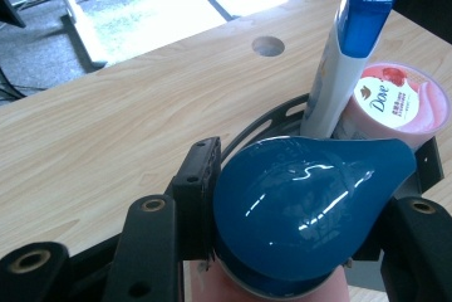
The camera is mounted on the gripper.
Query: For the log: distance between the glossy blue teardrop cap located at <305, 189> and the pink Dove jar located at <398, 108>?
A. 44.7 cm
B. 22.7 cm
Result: B
